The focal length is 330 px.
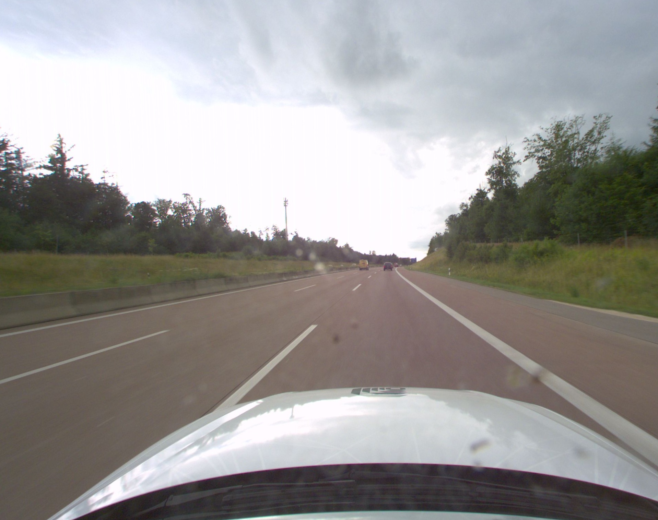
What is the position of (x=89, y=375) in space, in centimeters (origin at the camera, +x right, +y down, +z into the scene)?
(-337, 163, 529)

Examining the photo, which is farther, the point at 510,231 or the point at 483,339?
the point at 510,231

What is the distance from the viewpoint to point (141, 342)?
740 centimetres

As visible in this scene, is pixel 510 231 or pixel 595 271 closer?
pixel 595 271

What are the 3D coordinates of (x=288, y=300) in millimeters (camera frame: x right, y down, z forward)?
(-1638, 1739, 14714)

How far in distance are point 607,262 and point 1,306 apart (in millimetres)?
23870

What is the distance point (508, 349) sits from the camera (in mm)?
5387

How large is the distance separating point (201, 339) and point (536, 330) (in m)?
7.21

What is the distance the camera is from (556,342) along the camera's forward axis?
5.59 metres

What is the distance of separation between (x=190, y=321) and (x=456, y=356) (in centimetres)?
760

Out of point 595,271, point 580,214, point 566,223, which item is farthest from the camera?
point 566,223

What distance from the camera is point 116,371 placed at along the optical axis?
17.5ft

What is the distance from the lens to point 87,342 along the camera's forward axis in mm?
7713

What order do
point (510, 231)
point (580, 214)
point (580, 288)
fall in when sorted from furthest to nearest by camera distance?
point (510, 231) > point (580, 214) > point (580, 288)

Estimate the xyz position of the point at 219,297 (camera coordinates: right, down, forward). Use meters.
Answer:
(-5.19, 1.83, 17.10)

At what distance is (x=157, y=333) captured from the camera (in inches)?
325

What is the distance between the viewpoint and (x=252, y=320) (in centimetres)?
959

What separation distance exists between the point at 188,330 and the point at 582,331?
8998mm

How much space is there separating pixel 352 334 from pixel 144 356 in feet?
12.3

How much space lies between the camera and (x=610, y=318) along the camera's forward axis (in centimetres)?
772

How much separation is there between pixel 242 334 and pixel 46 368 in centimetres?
312

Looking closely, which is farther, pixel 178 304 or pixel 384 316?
pixel 178 304

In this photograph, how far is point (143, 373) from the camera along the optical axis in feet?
17.2
